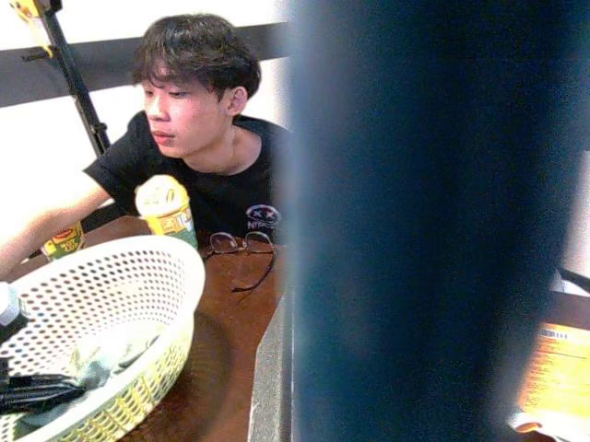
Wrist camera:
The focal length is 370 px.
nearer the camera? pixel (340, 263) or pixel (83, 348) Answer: pixel (340, 263)
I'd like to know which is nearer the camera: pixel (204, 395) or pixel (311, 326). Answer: pixel (311, 326)
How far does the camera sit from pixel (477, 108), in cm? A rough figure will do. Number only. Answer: 6
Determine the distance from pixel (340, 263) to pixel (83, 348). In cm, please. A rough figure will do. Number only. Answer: 53
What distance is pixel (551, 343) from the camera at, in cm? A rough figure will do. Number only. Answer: 34
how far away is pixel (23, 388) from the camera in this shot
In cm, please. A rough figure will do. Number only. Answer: 36
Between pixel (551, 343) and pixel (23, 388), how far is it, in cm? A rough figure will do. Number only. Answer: 50
